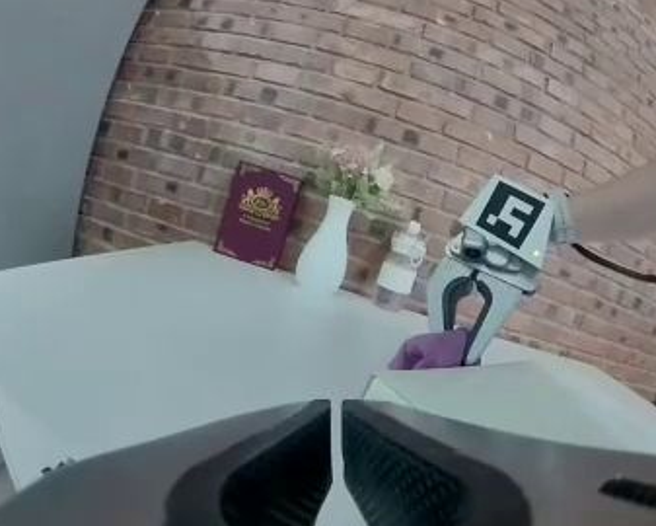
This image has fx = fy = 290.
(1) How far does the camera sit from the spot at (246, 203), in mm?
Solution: approximately 655mm
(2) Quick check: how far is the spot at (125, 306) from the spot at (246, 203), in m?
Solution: approximately 0.400m
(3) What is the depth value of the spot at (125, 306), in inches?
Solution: approximately 12.0in
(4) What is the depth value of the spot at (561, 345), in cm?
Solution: approximately 72.3cm
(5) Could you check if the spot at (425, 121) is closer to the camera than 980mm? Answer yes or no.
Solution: yes
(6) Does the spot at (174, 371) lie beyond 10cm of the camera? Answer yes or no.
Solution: yes
